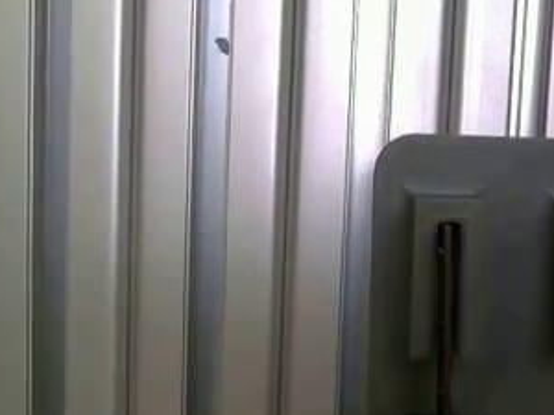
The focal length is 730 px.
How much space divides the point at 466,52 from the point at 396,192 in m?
0.040

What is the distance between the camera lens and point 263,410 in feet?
0.622

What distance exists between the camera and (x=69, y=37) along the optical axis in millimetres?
192

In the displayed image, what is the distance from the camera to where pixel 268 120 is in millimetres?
186

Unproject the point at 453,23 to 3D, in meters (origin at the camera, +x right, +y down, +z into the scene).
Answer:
(0.044, -0.046, 0.179)

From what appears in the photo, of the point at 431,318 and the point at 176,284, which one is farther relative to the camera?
the point at 176,284

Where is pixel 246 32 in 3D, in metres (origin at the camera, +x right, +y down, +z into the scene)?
(-0.007, -0.043, 0.186)

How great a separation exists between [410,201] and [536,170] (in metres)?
0.031

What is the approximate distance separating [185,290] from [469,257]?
0.239ft

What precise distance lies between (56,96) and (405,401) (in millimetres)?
115

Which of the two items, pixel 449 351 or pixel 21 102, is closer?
pixel 449 351

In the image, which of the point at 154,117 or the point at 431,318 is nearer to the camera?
the point at 431,318

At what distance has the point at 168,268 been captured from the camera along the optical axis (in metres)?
0.191

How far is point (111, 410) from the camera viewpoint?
195 millimetres

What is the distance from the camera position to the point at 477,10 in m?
0.178

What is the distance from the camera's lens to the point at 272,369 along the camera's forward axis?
0.189 metres

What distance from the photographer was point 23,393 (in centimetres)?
19.8

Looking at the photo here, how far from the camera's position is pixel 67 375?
19.6 cm

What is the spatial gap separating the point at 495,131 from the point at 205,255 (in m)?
0.080

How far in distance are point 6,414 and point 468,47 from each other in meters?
0.151

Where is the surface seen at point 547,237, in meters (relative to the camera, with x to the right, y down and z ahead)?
(0.065, 0.007, 0.169)
